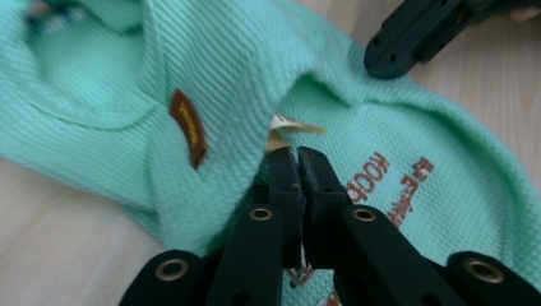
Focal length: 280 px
Q1. what's the real distance the brown label @ (188, 128) to the green fabric @ (223, 63)
A1. roughly 2.9cm

Q2. Give the 3D distance separating the spot at (14, 98) and the cream paper tag @ (290, 128).
A2. roughly 10.1cm

Q3. How far is the spot at (407, 40) to the spot at (535, 185)?
A3. roughly 9.4cm

Q4. depth of the green fabric @ (223, 63)
A4. roughly 10.0cm

Q5. dist the spot at (445, 133) to the spot at (380, 179)?
A5. roughly 4.5cm

